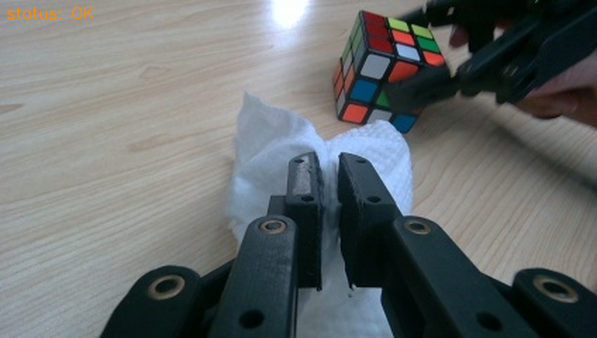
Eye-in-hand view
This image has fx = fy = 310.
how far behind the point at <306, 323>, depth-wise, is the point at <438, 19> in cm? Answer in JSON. {"value_cm": 12.9}
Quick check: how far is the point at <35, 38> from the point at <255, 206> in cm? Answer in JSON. {"value_cm": 20.2}
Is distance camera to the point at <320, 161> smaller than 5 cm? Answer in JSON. {"value": false}
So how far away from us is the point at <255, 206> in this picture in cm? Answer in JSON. {"value_cm": 11.3}
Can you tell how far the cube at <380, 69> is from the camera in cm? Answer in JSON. {"value_cm": 19.0}
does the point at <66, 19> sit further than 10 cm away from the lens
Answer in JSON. {"value": true}
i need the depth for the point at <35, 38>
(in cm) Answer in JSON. {"value_cm": 19.8}
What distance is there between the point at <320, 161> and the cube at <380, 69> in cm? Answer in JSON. {"value_cm": 11.5}
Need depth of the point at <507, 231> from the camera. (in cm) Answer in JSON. {"value_cm": 19.5}
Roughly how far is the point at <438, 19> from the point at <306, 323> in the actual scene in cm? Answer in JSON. {"value_cm": 22.3}
